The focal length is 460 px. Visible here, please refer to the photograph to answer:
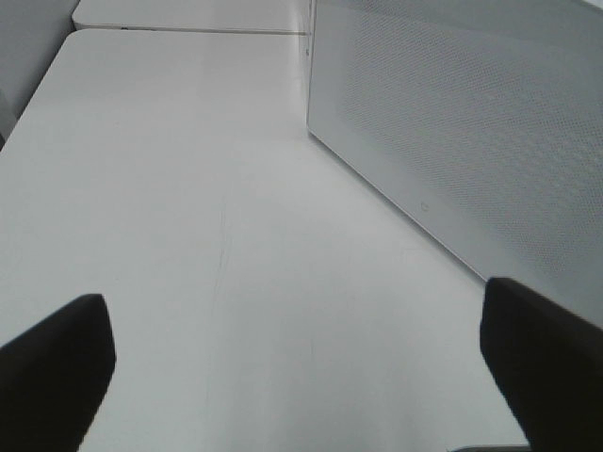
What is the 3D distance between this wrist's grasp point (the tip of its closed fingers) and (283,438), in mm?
263

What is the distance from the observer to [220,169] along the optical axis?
1.745ft

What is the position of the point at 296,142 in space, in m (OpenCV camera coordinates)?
(-0.004, -0.076, 0.563)

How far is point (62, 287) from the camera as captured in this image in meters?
0.425

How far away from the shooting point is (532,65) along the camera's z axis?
303mm

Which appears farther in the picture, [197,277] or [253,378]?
[197,277]

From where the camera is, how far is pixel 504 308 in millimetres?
110

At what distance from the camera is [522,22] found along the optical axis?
11.70 inches

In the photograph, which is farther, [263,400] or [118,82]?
[118,82]

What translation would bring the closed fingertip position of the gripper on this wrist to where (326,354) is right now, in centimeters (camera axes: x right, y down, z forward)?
(2.2, 9.2, 26.7)

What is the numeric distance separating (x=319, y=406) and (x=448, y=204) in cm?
20.6

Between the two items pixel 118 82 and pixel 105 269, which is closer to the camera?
pixel 105 269

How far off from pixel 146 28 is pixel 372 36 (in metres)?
0.466

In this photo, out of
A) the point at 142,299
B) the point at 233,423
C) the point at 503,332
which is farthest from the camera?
the point at 142,299

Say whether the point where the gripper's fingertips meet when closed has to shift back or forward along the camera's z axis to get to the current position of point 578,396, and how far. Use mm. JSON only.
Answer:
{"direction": "back", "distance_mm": 36}

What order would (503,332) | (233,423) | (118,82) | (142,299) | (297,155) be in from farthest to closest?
(118,82) > (297,155) > (142,299) > (233,423) > (503,332)

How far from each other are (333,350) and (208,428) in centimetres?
11.3

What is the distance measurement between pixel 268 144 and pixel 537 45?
0.326 meters

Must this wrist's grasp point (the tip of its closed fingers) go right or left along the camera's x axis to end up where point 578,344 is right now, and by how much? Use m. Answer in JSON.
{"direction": "right", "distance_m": 0.051}

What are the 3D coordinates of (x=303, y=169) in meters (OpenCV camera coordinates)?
(0.005, -0.041, 0.533)

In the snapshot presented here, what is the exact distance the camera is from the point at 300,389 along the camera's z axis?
0.368m

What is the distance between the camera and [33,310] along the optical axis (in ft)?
1.342

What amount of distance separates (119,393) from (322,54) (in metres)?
0.360

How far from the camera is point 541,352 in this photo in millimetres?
97

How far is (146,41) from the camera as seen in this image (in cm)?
70.9

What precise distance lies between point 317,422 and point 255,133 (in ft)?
1.125

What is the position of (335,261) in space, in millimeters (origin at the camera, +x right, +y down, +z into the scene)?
(35, 54, 450)
